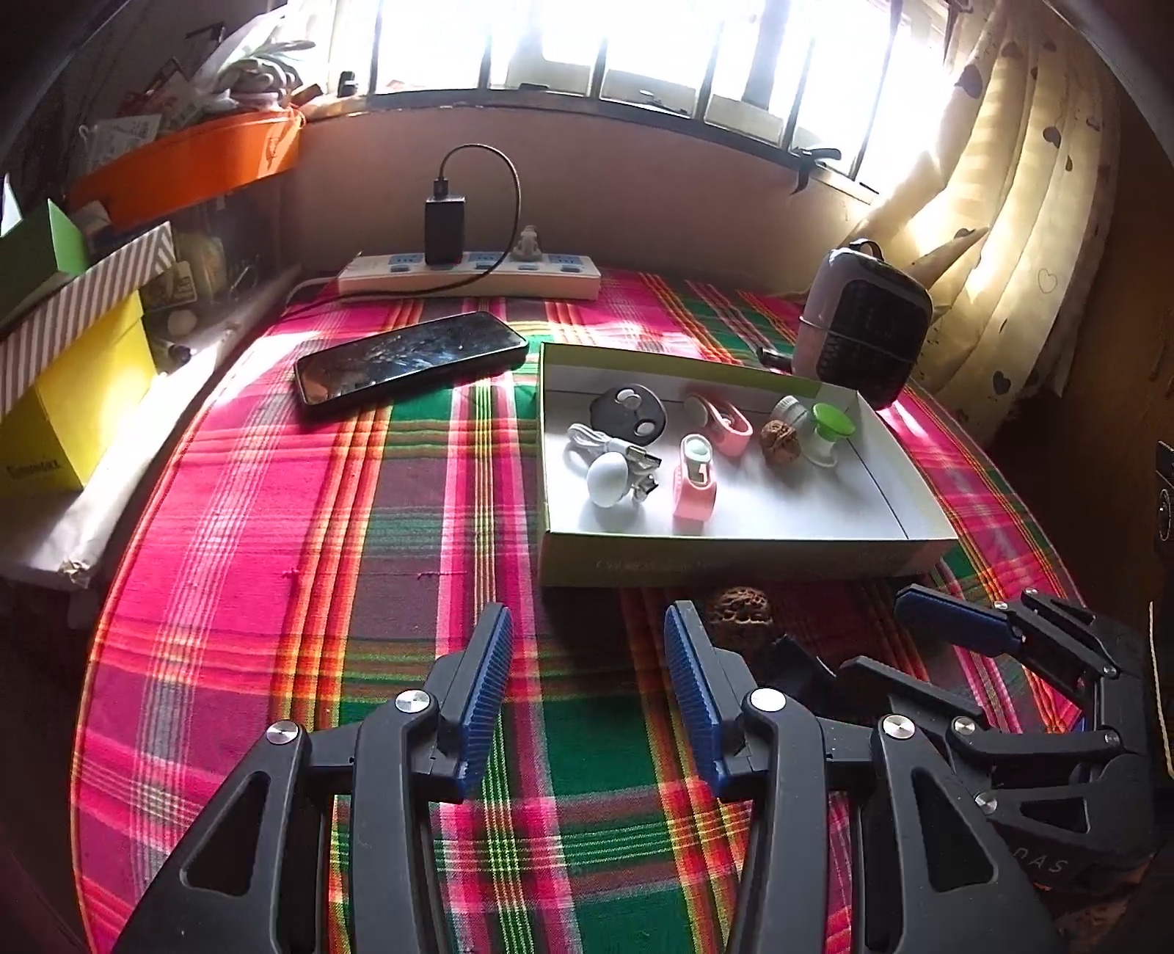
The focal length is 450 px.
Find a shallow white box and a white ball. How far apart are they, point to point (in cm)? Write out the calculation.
Shallow white box: pixel (858, 518), depth: about 24.8 cm
White ball: pixel (609, 468), depth: about 20.4 cm
Difference in the image plane: about 16.2 cm
Depth difference = 24.8 - 20.4 = 4.4 cm
Straight-line distance = sqrt(difference in the image plane^2 + depth difference^2) = sqrt(16.2^2 + 4.4^2) = 16.8 cm
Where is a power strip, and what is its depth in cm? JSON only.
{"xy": [560, 276], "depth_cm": 38.8}
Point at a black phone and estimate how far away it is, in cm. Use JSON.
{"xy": [470, 346], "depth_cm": 29.3}
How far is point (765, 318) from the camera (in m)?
0.482
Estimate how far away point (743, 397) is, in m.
0.294
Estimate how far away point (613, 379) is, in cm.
27.7
